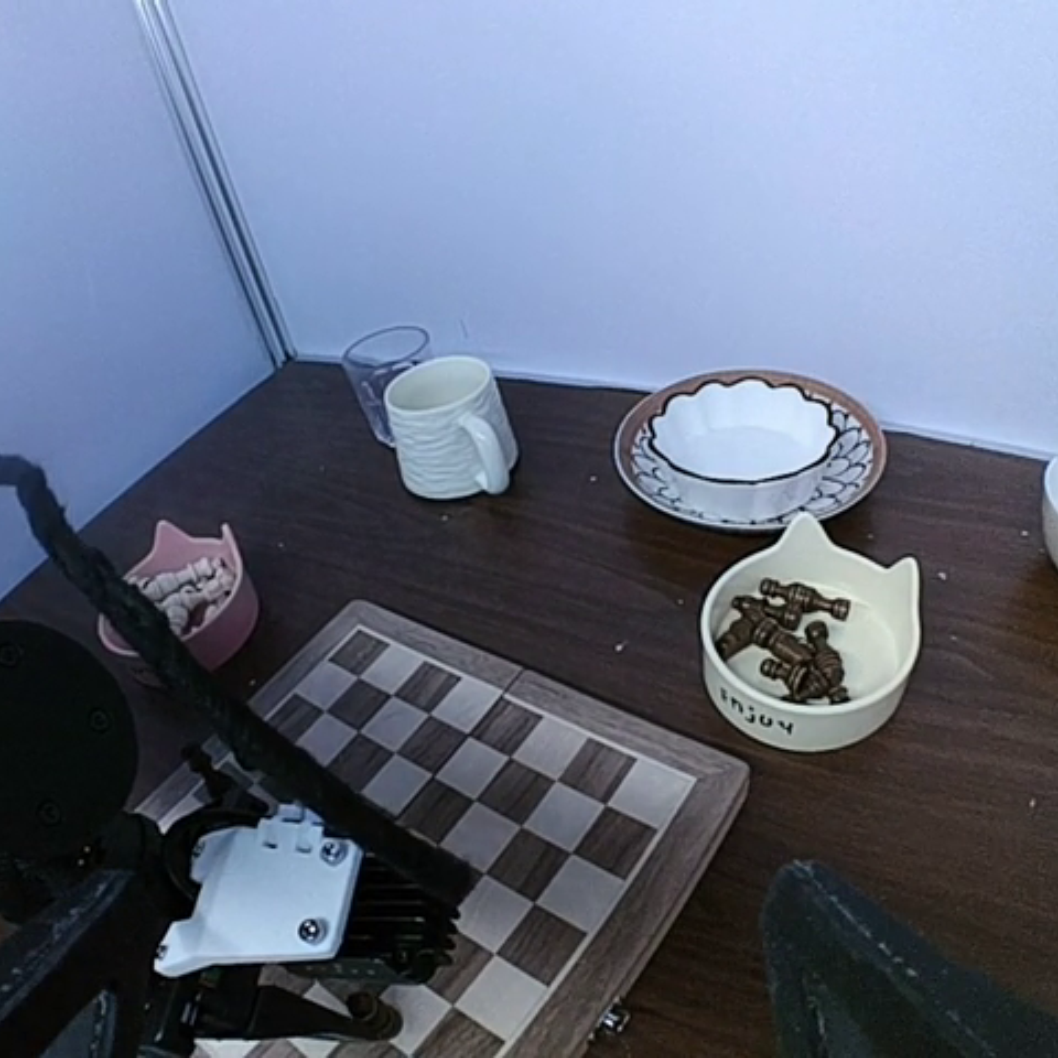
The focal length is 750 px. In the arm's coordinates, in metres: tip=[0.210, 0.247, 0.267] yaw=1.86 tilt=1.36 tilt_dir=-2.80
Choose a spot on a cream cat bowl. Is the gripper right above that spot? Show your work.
Cream cat bowl: pixel (880, 638)
Going straight down, the gripper lands: below the image
Error right in the image ≈ 0.195 m
Error up in the image ≈ 0.227 m
Image right, in the arm's axes = (cos(yaw), sin(yaw)) = (cos(1.86), sin(1.86)) = (-0.285, 0.958)
Image up, in the arm's axes = (-sin(yaw), cos(yaw)) = (-0.958, -0.285)
Move = error right × image right + error up × image up = 0.195 × (-0.285, 0.958) + 0.227 × (-0.958, -0.285) = (-0.273, 0.122) m
New position = tip + move = (0.210, 0.247) + (-0.273, 0.122) = (-0.063, 0.369) m
Length of the move = √((-0.273)² + 0.122²) = 0.299 m
Lined up (within 0.02 m)? 0.299 ≥ 0.02, so no
